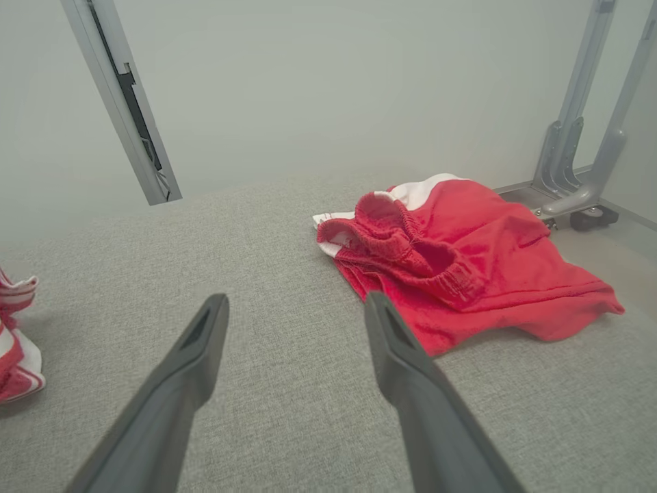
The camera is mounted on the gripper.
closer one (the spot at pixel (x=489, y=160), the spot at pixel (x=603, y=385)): the spot at pixel (x=603, y=385)
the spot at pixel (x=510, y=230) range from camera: 256 mm
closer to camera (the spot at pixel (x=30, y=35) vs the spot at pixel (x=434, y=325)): the spot at pixel (x=434, y=325)
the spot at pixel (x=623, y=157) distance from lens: 827 mm
